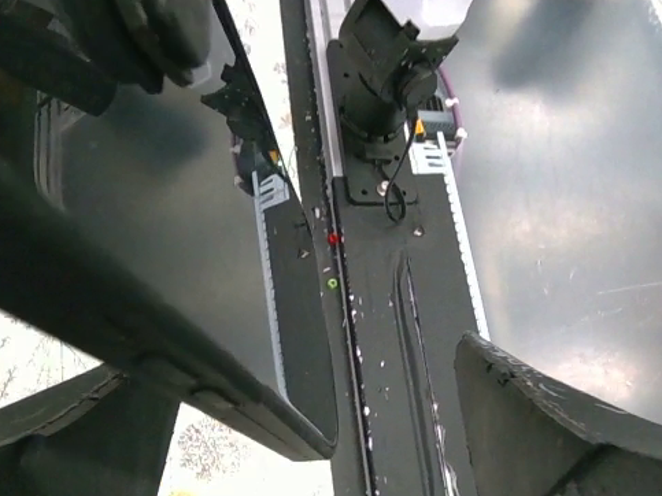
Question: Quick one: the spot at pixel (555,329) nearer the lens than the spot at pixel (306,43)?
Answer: yes

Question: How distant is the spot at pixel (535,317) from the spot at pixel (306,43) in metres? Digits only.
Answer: 0.378

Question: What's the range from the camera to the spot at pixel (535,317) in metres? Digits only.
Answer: 0.515

